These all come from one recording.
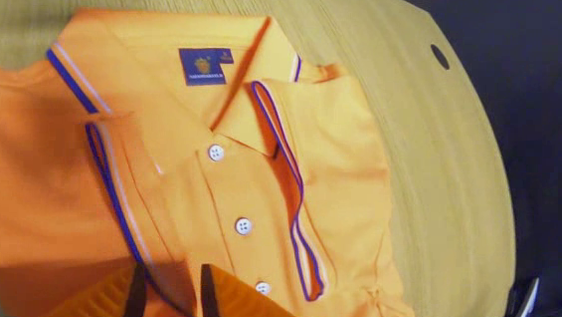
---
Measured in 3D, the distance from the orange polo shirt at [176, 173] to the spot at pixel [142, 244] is 46 millimeters.
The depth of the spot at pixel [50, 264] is 105 millimeters.
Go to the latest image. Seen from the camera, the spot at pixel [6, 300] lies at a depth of 89 millimeters.
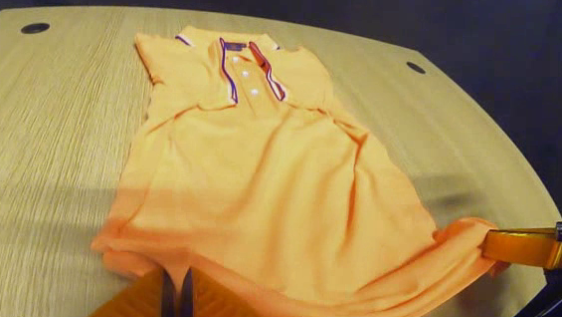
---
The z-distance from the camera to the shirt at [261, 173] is 307 millimeters.
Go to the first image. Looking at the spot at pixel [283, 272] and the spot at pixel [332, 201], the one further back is the spot at pixel [332, 201].
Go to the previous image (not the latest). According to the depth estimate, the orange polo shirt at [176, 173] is 158 millimeters from the camera.
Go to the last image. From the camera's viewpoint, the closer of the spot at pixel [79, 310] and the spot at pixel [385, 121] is the spot at pixel [79, 310].
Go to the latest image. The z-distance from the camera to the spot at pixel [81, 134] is 275 millimeters.
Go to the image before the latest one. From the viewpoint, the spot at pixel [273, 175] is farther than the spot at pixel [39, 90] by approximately 64 millimeters.
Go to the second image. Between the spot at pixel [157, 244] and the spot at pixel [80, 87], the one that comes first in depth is the spot at pixel [157, 244].
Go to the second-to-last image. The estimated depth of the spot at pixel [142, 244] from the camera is 133 millimeters.
